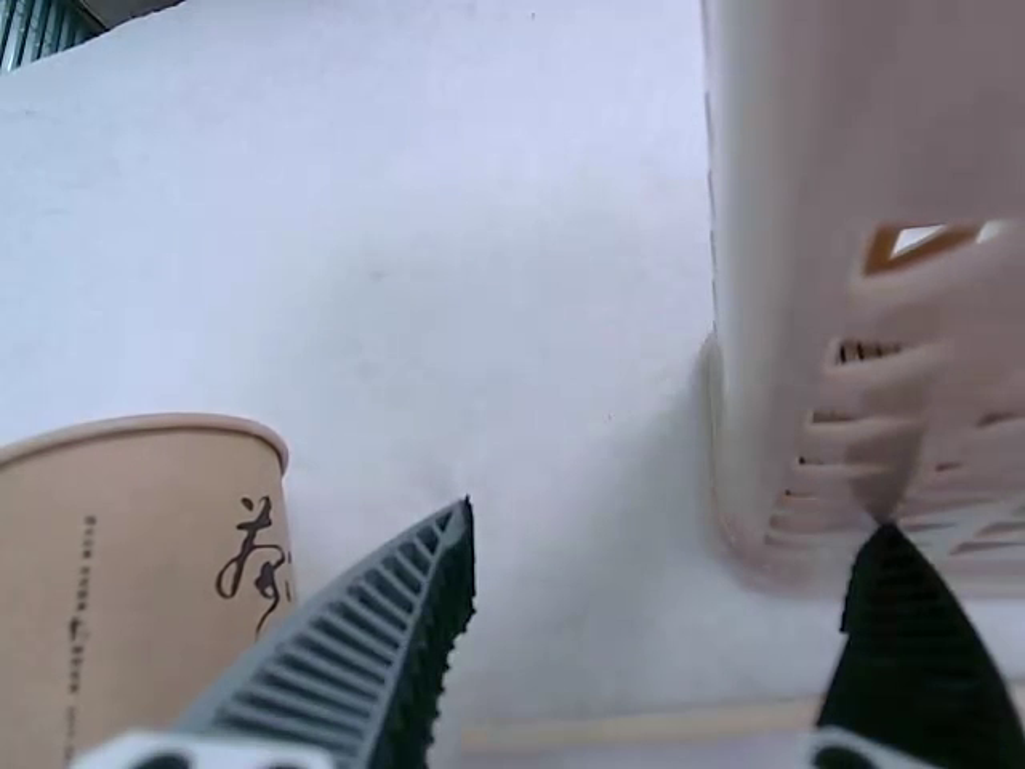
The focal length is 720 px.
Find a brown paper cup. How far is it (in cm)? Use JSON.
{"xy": [148, 559], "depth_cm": 13.6}
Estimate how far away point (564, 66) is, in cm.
24.8
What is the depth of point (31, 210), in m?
0.285
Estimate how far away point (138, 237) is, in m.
0.264
